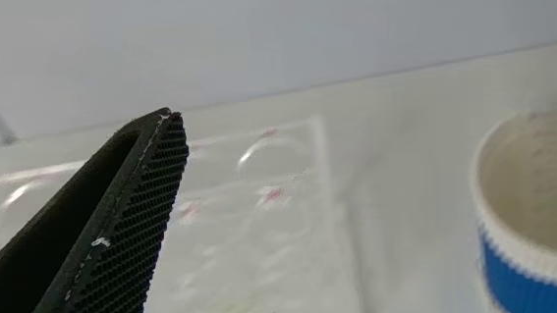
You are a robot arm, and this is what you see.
1. checking depth order, the spot at pixel (x=515, y=153) or the spot at pixel (x=49, y=15) nearer the camera?
The spot at pixel (x=515, y=153) is nearer.
2. How far into the scene is the spot at pixel (x=333, y=43), counting from the camera? Use cm.
The camera is 40.1 cm from the spot at pixel (x=333, y=43).
3. What's the camera depth reading for the spot at pixel (x=183, y=65)? Use cm.
Approximately 40.7 cm.
4. Out of the spot at pixel (x=31, y=111) and the spot at pixel (x=502, y=272), which one is the farther away?
The spot at pixel (x=31, y=111) is more distant.
5. From where this photo was taken, how far away is the spot at pixel (x=525, y=155)? Use cm.
Roughly 26.0 cm.
6. How far from the spot at pixel (x=31, y=111) is the spot at pixel (x=49, y=15)? Use cm.
Looks like 8.0 cm.
7. I'd like to know the distance between the spot at pixel (x=333, y=43) and the spot at pixel (x=515, y=153). Use cm.
Looks like 17.0 cm.
